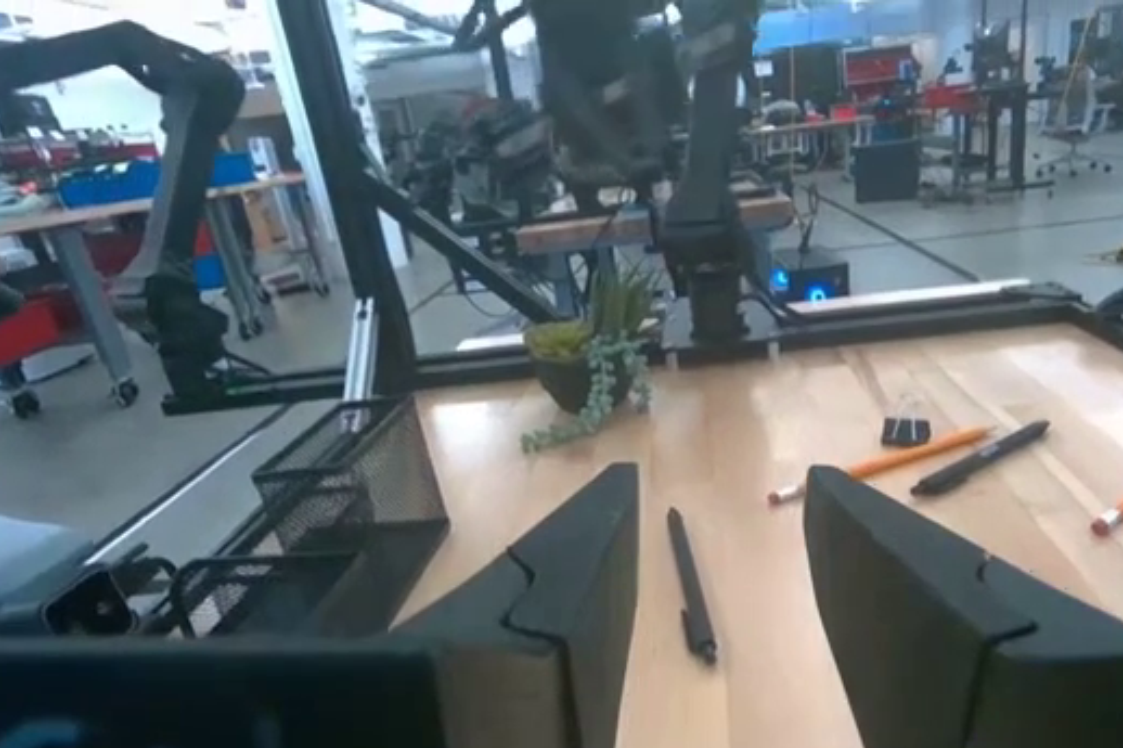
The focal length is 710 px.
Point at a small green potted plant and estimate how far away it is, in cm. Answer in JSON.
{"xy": [586, 350], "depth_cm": 62.6}
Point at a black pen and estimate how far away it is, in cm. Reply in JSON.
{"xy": [937, 484], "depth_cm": 45.2}
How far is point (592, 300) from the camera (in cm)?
66.0
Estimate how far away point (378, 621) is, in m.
0.381
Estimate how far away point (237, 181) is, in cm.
422.9
